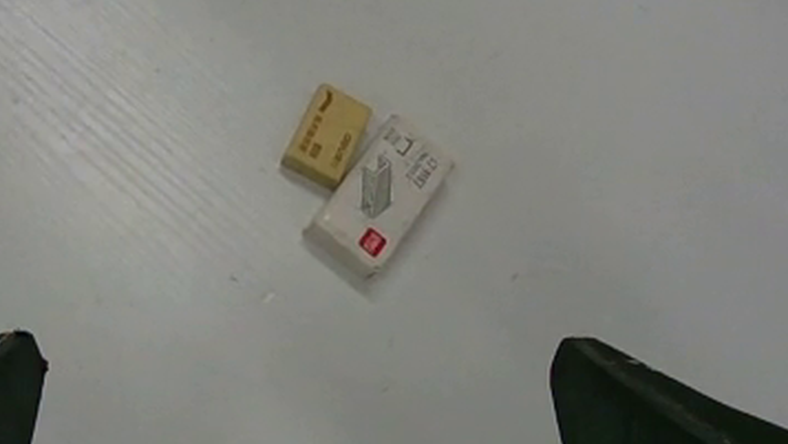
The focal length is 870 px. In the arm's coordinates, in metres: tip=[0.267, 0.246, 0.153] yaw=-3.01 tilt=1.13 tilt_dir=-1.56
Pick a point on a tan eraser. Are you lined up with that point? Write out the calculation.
Tan eraser: pixel (325, 133)
Where the gripper would land if lowered straight down: (185, 407)
Offset right in the picture ~ 0.046 m
Offset up in the picture ~ 0.098 m
Picture right, in the arm's axes = (cos(yaw), sin(yaw)) = (cos(-3.01), sin(-3.01)) = (-0.991, -0.131)
Picture up, in the arm's axes = (-sin(yaw), cos(yaw)) = (0.131, -0.991)
Move = offset right * picture right + offset up * picture up = 0.046 * (-0.991, -0.131) + 0.098 * (0.131, -0.991) = (-0.033, -0.103) m
Target = tip + move = (0.267, 0.246) + (-0.033, -0.103) = (0.234, 0.143) m
Length of the move = sqrt((-0.033)**2 + (-0.103)**2) = 0.108 m
Lined up (within 0.02 m)? 0.108 >= 0.02, so no
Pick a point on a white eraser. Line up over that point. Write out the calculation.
White eraser: pixel (380, 204)
Where the gripper would land if lowered straight down: (185, 407)
Offset right in the picture ~ 0.066 m
Offset up in the picture ~ 0.071 m
Picture right, in the arm's axes = (cos(yaw), sin(yaw)) = (cos(-3.01), sin(-3.01)) = (-0.991, -0.131)
Picture up, in the arm's axes = (-sin(yaw), cos(yaw)) = (0.131, -0.991)
Move = offset right * picture right + offset up * picture up = 0.066 * (-0.991, -0.131) + 0.071 * (0.131, -0.991) = (-0.056, -0.079) m
Target = tip + move = (0.267, 0.246) + (-0.056, -0.079) = (0.211, 0.167) m
Length of the move = sqrt((-0.056)**2 + (-0.079)**2) = 0.097 m
Lined up before the move (within 0.02 m)? 0.097 >= 0.02, so no
